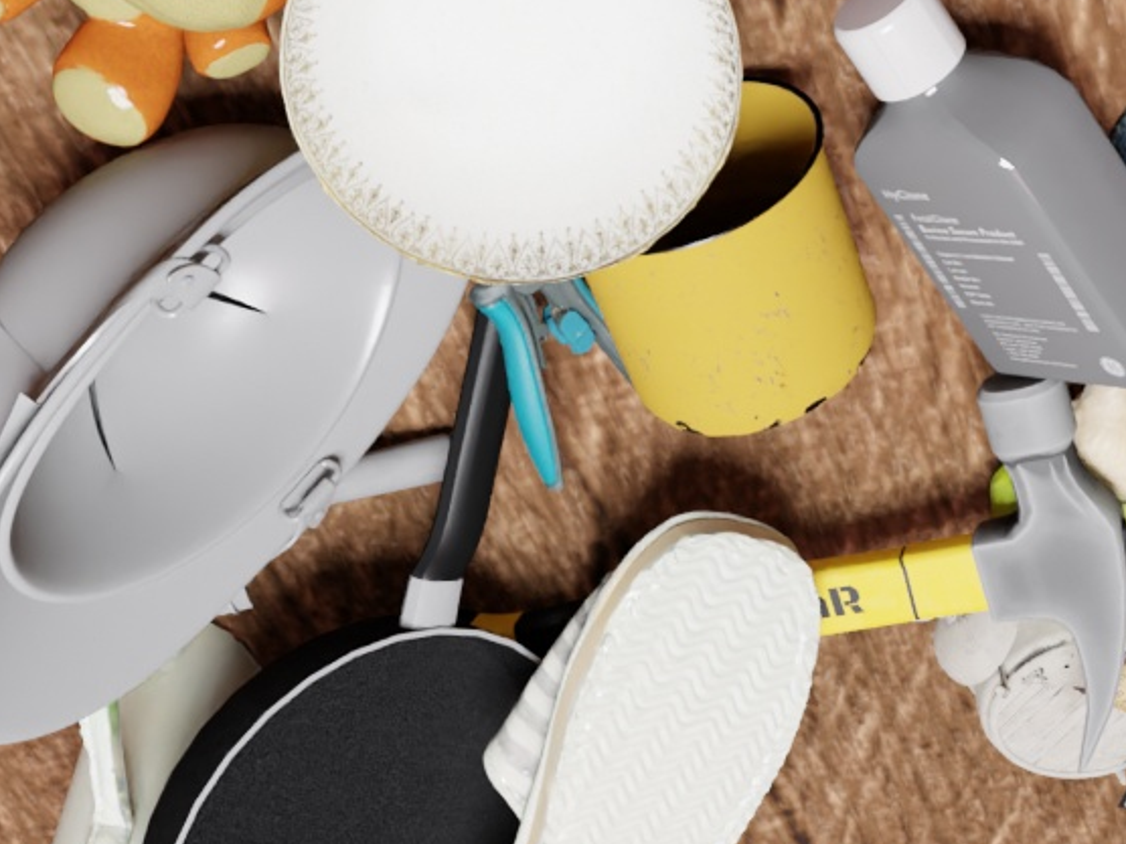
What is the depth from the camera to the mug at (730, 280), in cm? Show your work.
Edge pixels: (745, 81), (836, 396)
Physical size across the line of sight ~ 12.1 cm
Size in the image = sqrt((836 - 745)**2 + (396 - 81)**2) = 328 px
Focal length ~ 1860 px
Distance = focal length * physical size / size in the image = 1860 * 12.1 / 328 = 68.6 cm
